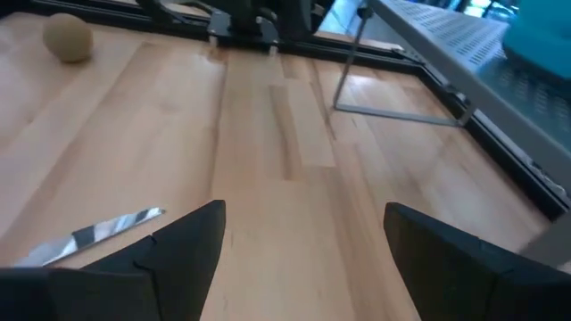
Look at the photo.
### Move the end effector until it points at the knife — how far in each direction, sideways and vertical, in centimetres? Don't use digits.
Left: seventeen centimetres / down: seven centimetres.

### How far in the gripper's pointing direction does the brownish-green oval fruit lie beyond the fingertips, in centimetres? Don't use digits.
Thirty centimetres.

### Which way is the brownish-green oval fruit from the fingertips, left or right, and how far, in centimetres? Don't use digits.
Left: twenty-eight centimetres.

### How far is it, along the gripper's heading, from the fingertips to the knife, in centimetres? Don't use digits.
Eight centimetres.

